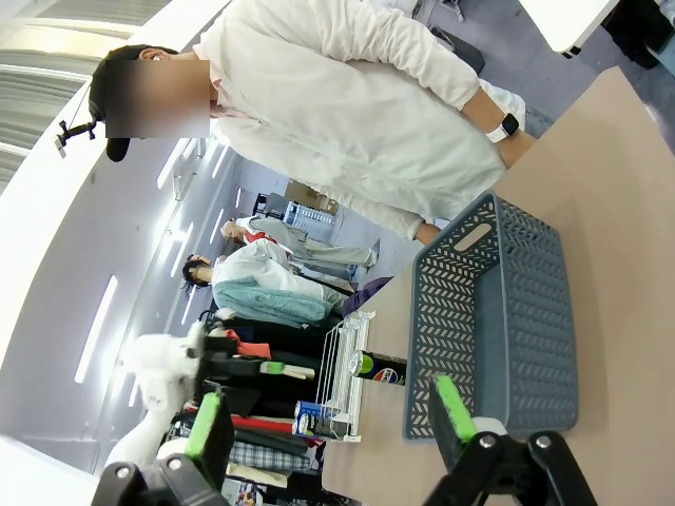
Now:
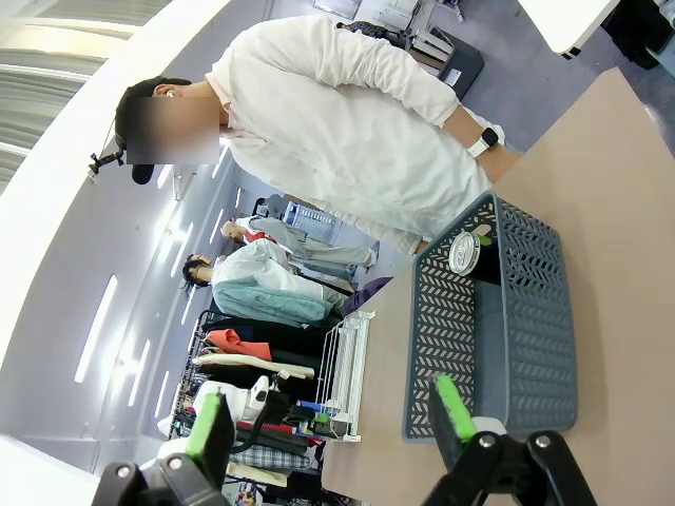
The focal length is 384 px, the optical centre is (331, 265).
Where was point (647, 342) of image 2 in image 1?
[648, 341]
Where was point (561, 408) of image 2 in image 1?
[561, 408]
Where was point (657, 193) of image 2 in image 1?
[658, 192]
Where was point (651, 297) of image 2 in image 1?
[652, 297]
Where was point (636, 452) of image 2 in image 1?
[637, 453]
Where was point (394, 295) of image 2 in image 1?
[395, 295]
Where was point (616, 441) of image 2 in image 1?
[617, 441]
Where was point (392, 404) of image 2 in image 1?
[393, 404]
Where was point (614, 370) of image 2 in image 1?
[615, 370]
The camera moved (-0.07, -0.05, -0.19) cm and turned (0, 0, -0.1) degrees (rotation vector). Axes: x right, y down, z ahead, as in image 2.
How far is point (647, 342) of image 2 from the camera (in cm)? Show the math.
Match in image 1: (648, 341)
Lens distortion: too large to triangulate
Estimated depth ≈ 25.5 cm
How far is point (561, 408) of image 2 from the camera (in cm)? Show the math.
Match in image 1: (561, 408)
Lens distortion: too large to triangulate
Estimated depth ≈ 30.9 cm
